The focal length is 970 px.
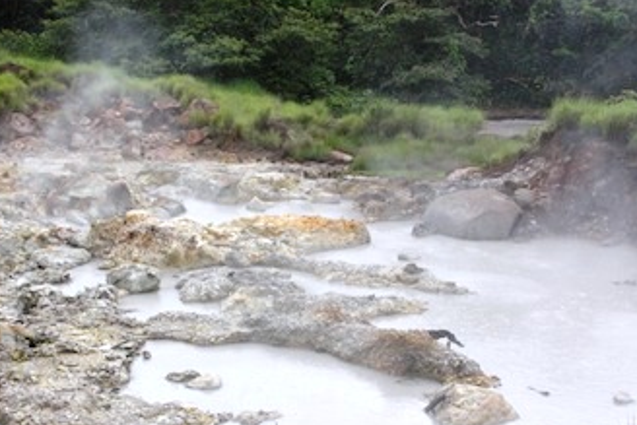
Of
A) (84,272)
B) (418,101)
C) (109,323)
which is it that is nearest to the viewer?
(109,323)

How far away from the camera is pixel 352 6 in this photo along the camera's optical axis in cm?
1843

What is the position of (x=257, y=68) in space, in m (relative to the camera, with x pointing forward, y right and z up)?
(16.88, -1.06, 2.46)

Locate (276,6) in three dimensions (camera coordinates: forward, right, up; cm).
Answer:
(1776, -76, 370)

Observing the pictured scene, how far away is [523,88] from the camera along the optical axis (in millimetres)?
16763

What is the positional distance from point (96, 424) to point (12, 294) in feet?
7.93

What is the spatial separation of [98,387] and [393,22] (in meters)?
12.4

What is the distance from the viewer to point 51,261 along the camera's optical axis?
7510 mm

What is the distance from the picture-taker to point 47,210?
31.1 ft

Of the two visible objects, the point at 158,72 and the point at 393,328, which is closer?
the point at 393,328

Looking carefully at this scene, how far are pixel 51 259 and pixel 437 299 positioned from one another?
304cm

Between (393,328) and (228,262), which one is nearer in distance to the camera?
(393,328)

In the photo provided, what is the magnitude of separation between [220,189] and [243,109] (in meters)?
3.49

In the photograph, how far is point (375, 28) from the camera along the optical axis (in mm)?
16462

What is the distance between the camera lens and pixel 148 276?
700 cm

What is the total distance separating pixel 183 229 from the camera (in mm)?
7977

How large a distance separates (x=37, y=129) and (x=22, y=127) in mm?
219

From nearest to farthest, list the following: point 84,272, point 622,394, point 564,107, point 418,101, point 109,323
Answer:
point 622,394 < point 109,323 < point 84,272 < point 564,107 < point 418,101

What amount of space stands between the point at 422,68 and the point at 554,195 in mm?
6665

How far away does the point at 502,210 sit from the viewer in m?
9.07

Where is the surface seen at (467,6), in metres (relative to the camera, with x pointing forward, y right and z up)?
(17.34, 2.59, 3.59)

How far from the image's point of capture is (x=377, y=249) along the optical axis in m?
8.49

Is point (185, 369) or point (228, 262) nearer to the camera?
point (185, 369)
